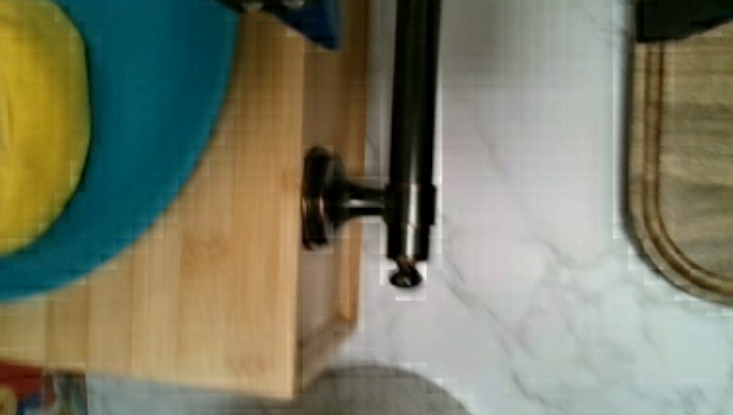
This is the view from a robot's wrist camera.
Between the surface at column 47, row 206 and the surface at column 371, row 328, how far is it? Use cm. Around 20.1 cm
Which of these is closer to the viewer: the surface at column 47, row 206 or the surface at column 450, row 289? The surface at column 47, row 206
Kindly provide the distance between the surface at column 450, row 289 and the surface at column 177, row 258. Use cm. Around 17.3 cm
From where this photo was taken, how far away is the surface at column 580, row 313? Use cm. Around 34.8 cm
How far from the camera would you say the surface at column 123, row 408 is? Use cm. Around 41.2 cm
